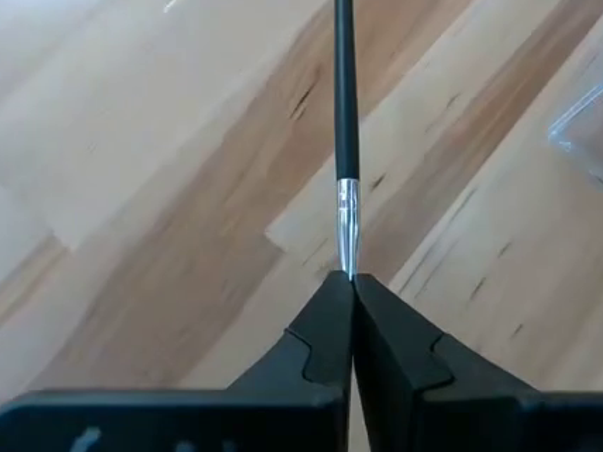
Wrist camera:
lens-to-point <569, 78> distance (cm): 17
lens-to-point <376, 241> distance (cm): 16
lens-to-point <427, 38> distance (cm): 17
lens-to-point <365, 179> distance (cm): 16
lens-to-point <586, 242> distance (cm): 16
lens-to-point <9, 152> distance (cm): 16
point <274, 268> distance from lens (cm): 15
